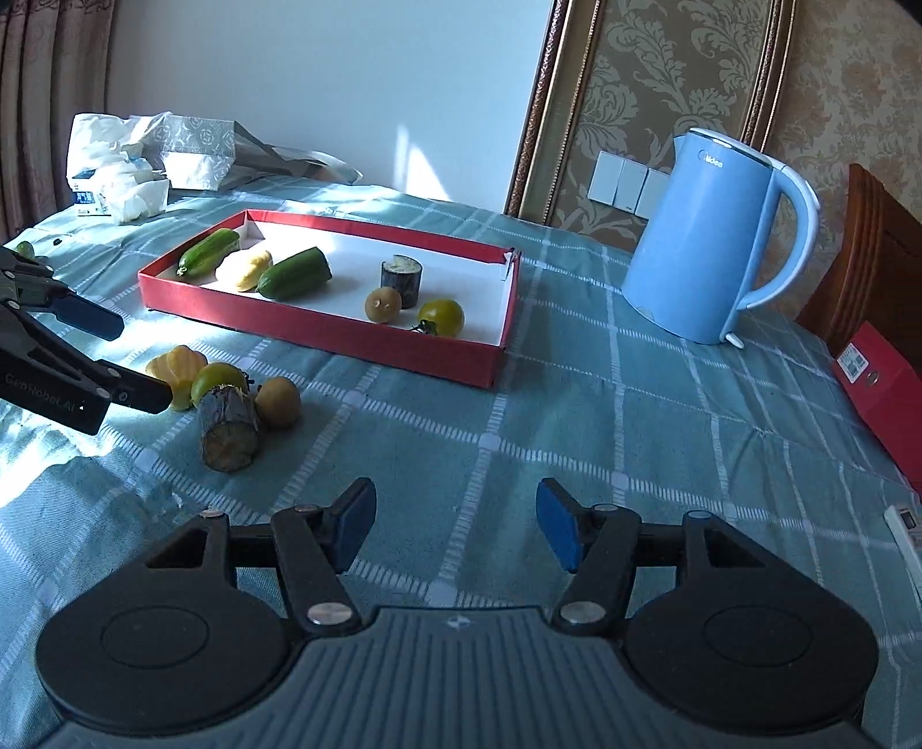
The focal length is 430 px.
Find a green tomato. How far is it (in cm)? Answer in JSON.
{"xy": [439, 316], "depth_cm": 31.5}
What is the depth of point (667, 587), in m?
0.19
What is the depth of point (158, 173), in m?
0.53
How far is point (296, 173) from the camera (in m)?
0.75
